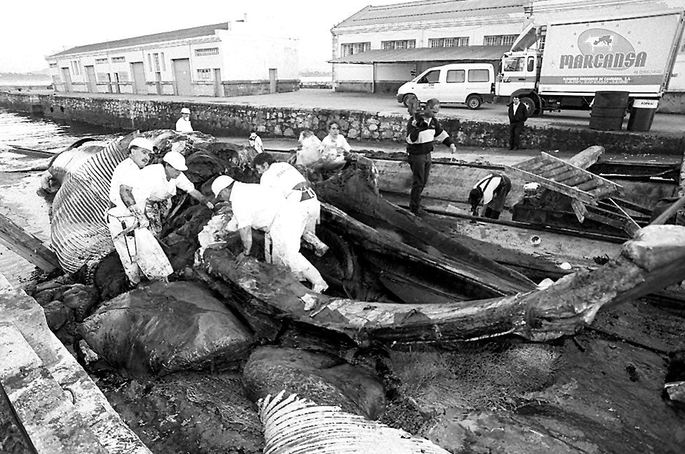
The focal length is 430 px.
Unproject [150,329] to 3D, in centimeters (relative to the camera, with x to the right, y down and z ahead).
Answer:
(-154, 82, 345)

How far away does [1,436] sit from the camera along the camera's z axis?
222 centimetres

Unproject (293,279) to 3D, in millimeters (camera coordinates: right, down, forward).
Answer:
(-418, 448, 3642)

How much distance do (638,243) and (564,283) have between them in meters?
0.45

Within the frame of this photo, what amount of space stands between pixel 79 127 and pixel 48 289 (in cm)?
2448

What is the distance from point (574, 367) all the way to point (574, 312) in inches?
47.4

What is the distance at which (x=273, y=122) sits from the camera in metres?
15.7

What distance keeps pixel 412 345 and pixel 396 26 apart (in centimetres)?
2188

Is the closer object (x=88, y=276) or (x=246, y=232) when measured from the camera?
(x=246, y=232)

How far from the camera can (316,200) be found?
4.17 metres

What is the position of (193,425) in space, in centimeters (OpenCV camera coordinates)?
(-103, 137, 296)

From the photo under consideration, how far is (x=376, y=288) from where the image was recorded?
410cm

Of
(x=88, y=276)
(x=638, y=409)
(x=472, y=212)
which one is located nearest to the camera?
(x=638, y=409)

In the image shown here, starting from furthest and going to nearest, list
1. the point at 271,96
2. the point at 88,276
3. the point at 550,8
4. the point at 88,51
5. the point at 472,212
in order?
the point at 88,51 → the point at 271,96 → the point at 550,8 → the point at 472,212 → the point at 88,276

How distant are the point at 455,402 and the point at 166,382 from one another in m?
2.17

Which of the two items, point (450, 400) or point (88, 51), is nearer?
point (450, 400)

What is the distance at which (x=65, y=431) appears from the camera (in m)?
2.14

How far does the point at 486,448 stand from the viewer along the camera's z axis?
254 centimetres

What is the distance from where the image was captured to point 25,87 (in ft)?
139

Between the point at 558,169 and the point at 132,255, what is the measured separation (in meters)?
5.05

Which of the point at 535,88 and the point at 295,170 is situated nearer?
the point at 295,170

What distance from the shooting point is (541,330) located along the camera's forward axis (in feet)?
8.02

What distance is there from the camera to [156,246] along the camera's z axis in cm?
431
